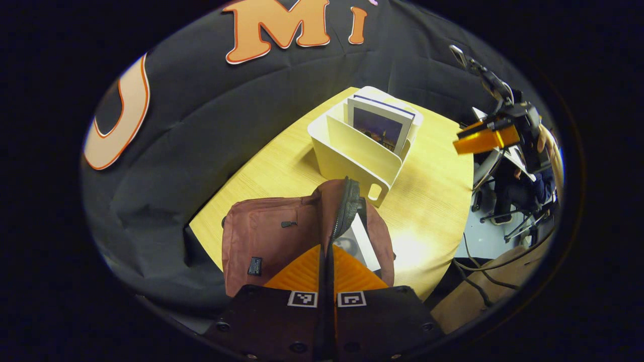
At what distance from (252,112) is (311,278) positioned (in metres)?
0.482

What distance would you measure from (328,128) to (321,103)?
430mm

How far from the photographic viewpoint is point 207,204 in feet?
1.519

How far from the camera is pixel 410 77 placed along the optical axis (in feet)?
2.668

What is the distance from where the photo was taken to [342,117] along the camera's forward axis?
0.460 meters

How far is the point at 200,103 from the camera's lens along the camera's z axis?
23.9cm

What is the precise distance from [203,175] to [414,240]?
24.81 inches

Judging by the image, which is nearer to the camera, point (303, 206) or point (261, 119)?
point (303, 206)

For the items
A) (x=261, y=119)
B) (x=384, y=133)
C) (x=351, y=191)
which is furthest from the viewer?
(x=261, y=119)

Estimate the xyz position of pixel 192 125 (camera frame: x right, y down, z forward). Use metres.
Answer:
(-0.290, -0.153, 0.258)

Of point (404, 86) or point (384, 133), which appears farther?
point (404, 86)

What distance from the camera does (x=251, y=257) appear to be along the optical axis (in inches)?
10.87

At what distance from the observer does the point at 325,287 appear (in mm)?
81

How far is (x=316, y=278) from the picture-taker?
0.089 meters

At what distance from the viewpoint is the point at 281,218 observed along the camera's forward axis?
0.329 metres

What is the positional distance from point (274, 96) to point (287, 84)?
6.2cm

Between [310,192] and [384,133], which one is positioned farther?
[310,192]

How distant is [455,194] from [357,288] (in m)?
0.566

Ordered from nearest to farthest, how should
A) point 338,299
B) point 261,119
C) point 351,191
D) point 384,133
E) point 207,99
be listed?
1. point 338,299
2. point 351,191
3. point 207,99
4. point 384,133
5. point 261,119

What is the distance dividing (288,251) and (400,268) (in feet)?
0.946

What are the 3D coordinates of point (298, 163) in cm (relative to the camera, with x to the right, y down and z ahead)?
(-7.4, -8.2, 53.9)

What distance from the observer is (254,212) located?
1.100 feet

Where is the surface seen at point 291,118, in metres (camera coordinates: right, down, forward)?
(-0.119, -0.314, 0.609)
